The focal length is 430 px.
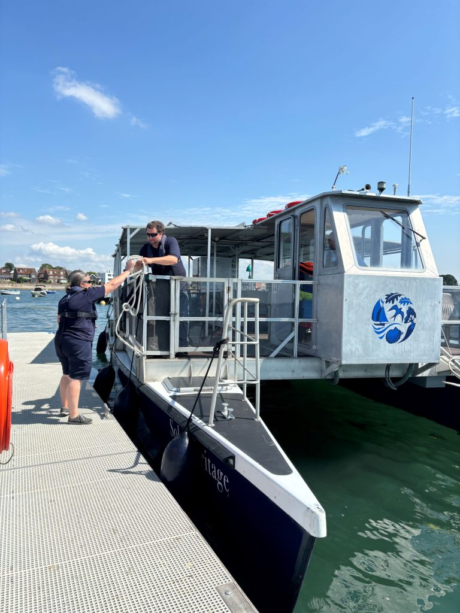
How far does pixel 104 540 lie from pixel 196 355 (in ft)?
9.56

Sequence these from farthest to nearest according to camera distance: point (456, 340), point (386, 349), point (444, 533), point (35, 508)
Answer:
point (456, 340) → point (386, 349) → point (444, 533) → point (35, 508)

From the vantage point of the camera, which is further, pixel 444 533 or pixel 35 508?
pixel 444 533

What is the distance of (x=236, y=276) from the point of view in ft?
37.4

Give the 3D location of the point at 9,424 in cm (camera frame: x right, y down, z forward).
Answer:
(-184, 98, 362)

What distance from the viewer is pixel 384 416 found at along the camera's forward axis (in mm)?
7891

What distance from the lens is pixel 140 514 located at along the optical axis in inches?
124

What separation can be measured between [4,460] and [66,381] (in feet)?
3.64

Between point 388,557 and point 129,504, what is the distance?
243cm

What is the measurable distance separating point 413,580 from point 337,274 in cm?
320

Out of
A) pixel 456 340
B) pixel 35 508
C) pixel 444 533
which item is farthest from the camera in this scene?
pixel 456 340

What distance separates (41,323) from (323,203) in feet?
91.1

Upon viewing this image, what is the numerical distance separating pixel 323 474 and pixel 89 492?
3.15m

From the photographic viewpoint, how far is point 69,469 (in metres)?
3.86

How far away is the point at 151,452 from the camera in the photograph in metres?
6.05

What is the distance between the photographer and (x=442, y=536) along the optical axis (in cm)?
429

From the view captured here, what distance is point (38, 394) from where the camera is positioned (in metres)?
6.37

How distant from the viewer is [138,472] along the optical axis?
3811 mm

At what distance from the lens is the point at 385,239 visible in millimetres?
5805

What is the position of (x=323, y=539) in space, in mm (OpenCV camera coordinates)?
(903, 2261, 4215)

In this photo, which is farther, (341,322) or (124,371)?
(124,371)

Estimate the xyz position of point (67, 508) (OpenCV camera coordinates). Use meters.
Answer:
(-1.19, 1.49, 3.20)

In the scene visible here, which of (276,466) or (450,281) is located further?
(450,281)
